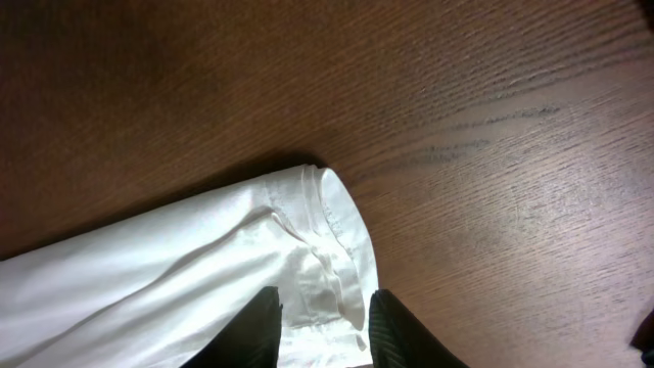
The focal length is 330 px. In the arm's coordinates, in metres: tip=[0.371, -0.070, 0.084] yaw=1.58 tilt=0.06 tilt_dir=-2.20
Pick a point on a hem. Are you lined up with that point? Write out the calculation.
Hem: at (337, 235)
Where the gripper would land: (332, 188)
Offset right in the picture ≈ 0.004 m
Offset up in the picture ≈ -0.026 m
Picture right, in the arm's axes = (cos(yaw), sin(yaw)) = (cos(1.58), sin(1.58)) = (-0.009, 1.000)
Picture up, in the arm's axes = (-sin(yaw), cos(yaw)) = (-1.000, -0.009)
Move = offset right × picture right + offset up × picture up = 0.004 × (-0.009, 1.000) + (-0.026) × (-1.000, -0.009) = (0.026, 0.004) m
Target = tip + move = (0.371, -0.070) + (0.026, 0.004) = (0.397, -0.066) m
Distance to move = √(0.026² + 0.004²) = 0.026 m
Lined up (within 0.02 m)? 0.026 ≥ 0.02, so no
